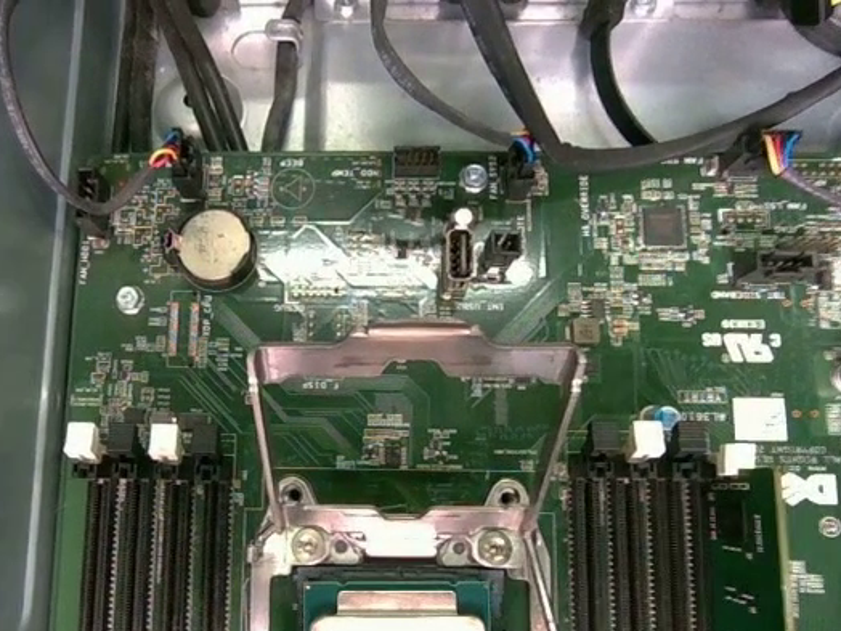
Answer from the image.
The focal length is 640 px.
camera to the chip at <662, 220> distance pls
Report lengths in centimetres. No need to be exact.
Measured from the camera, the chip at <662, 220> is 17 cm away.

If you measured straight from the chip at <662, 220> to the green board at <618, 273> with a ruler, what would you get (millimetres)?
The straight-line distance between the chip at <662, 220> and the green board at <618, 273> is 20 mm.

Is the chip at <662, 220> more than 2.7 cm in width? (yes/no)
no

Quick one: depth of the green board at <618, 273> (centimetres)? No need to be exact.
Relative to the camera, the green board at <618, 273> sits at a depth of 17 cm.

